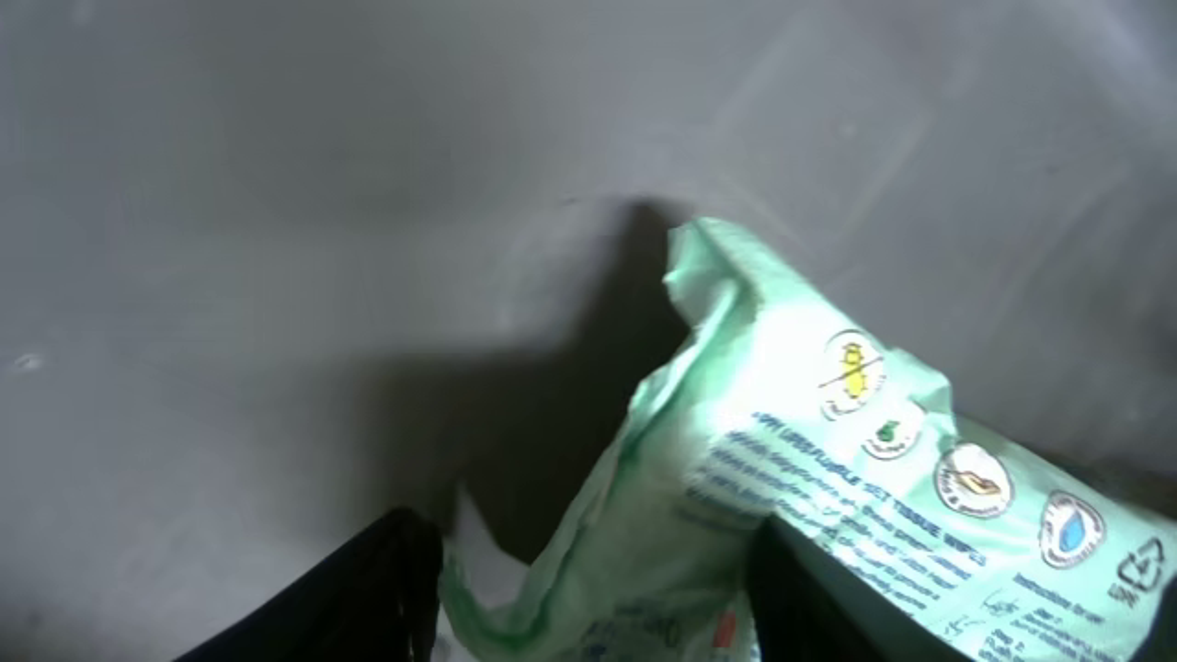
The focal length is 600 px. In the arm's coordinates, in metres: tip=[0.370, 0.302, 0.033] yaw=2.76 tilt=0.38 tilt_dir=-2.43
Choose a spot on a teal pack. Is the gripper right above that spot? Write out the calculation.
Teal pack: at (795, 425)
Where the gripper would land: (585, 544)
Gap right in the image: about 0.025 m
Gap up in the image: about 0.023 m
Image right, in the arm's axes = (cos(yaw), sin(yaw)) = (cos(2.76), sin(2.76)) = (-0.928, 0.372)
Image up, in the arm's axes = (-sin(yaw), cos(yaw)) = (-0.372, -0.928)
Move = gap right * image right + gap up * image up = 0.025 * (-0.928, 0.372) + 0.023 * (-0.372, -0.928) = (-0.032, -0.012) m
New position = tip + move = (0.370, 0.302) + (-0.032, -0.012) = (0.338, 0.290) m
Distance to move = sqrt((-0.032)^2 + (-0.012)^2) = 0.034 m
Lined up (within 0.02 m)? 0.034 >= 0.02, so no
